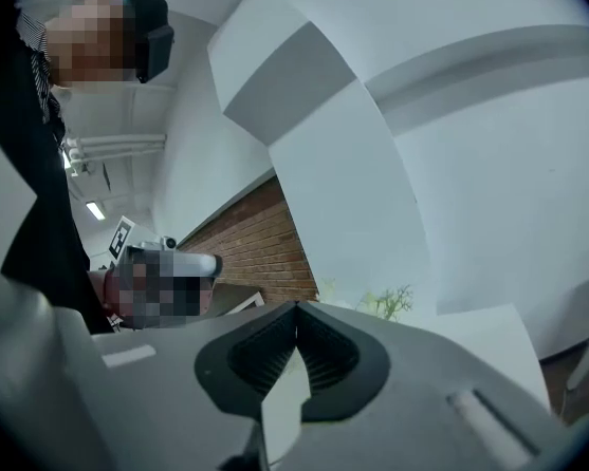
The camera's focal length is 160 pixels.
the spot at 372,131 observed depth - 31.6 cm.
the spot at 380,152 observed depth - 32.4 cm.
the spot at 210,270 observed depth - 17.8 cm.
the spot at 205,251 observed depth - 166.6 cm.
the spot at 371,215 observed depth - 38.7 cm.
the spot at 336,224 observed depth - 46.5 cm.
